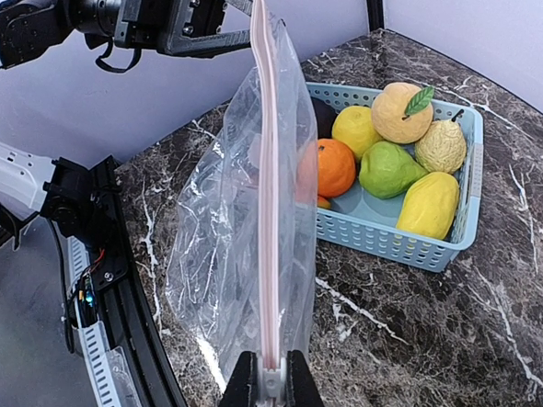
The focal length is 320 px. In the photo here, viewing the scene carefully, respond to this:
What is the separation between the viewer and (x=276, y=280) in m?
0.10

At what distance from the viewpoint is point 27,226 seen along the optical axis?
22.03 inches

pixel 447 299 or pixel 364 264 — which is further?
pixel 364 264

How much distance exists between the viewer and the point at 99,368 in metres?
0.34

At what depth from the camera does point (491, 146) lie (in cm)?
39.5

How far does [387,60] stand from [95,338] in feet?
2.35

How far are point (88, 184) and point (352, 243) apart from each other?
36.1 centimetres

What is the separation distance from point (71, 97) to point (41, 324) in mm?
409

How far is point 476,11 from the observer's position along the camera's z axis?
43.5cm

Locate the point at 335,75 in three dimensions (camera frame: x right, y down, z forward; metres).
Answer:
(0.126, -0.252, 0.579)

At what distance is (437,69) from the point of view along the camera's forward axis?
525 millimetres

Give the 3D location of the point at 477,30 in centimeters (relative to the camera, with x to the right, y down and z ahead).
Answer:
(40.2, -33.8, 46.1)

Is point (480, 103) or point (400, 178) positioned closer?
point (400, 178)

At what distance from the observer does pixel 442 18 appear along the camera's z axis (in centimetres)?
52.1

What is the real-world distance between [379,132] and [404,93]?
0.191 ft

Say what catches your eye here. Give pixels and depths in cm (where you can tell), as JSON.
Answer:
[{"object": "zipper", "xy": [264, 195]}, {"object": "lemon", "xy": [357, 130], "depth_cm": 38.7}, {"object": "light-blue basket", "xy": [399, 243], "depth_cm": 29.4}]

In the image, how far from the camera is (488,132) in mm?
411

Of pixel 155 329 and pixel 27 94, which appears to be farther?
pixel 27 94
